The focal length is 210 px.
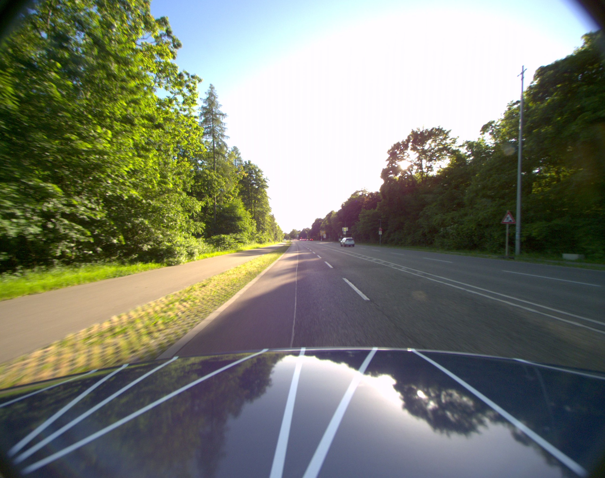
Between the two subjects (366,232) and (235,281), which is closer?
(235,281)

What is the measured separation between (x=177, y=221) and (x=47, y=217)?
4.91 m

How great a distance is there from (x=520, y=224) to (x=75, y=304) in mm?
24537

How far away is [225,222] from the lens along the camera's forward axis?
33.0m

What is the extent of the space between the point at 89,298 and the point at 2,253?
15.6 feet

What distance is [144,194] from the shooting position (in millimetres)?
14466

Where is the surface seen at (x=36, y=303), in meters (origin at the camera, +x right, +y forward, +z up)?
(-7.25, 5.78, -1.69)

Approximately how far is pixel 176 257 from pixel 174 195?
382cm

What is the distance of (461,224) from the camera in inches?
890

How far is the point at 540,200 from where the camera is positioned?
16.7 metres

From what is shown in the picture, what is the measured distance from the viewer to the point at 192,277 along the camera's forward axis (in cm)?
957

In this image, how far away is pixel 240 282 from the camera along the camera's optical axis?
8.39m

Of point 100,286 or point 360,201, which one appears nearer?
point 100,286

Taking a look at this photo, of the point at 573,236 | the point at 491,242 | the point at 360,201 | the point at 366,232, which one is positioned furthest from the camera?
the point at 360,201

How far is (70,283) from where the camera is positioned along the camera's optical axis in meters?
7.29

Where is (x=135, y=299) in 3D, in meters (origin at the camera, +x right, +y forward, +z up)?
(-4.91, 6.20, -1.68)

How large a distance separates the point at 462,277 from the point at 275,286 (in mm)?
7439

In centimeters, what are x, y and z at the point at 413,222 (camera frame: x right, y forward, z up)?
(1724, 3338, 295)

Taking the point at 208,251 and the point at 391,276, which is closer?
the point at 391,276

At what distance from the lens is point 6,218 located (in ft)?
23.6

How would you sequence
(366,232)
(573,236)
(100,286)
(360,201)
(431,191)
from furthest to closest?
(360,201) > (366,232) > (431,191) > (573,236) > (100,286)

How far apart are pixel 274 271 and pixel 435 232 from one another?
81.0 ft

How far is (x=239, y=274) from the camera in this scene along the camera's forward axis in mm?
10227
